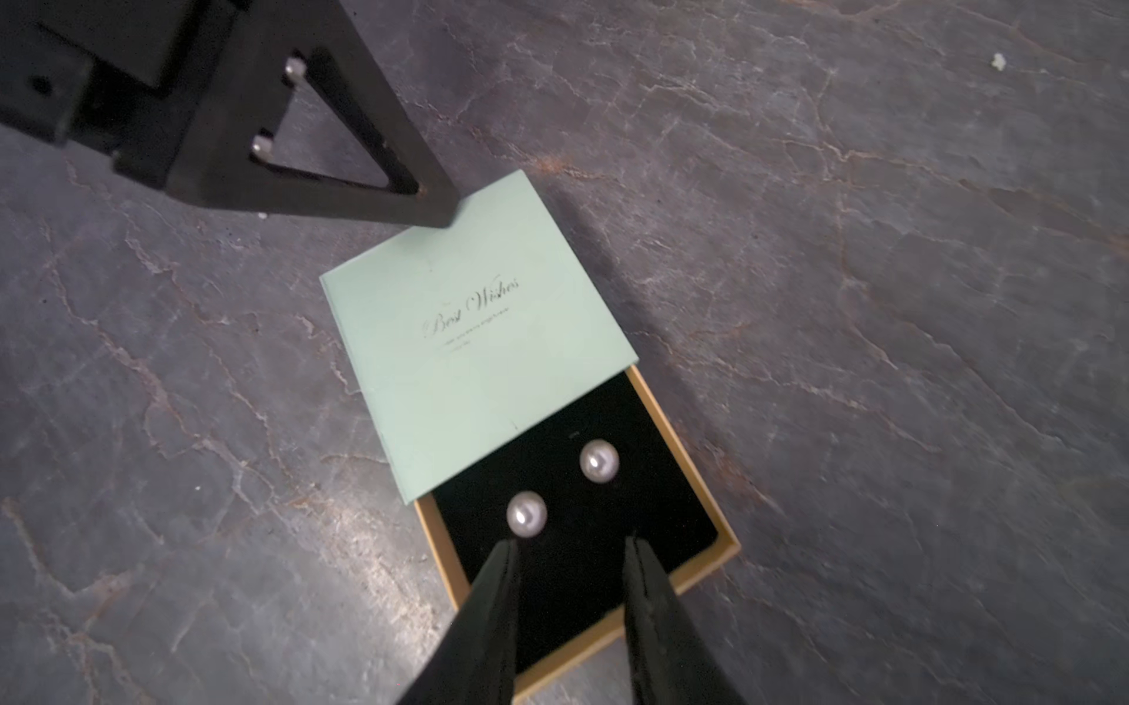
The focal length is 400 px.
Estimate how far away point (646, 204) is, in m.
0.195
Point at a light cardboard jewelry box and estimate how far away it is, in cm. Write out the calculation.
Pixel: (491, 356)
Edges: (403, 496), (637, 368)
Size in the image = √((637 − 403)² + (496 − 368)²) = 267 px
Actual size ≈ 8.8 cm
Distance = focal length × actual size / size in the image = 400 × 8.8 / 267 = 13.2 cm
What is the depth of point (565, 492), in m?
0.136
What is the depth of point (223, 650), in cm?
15.2
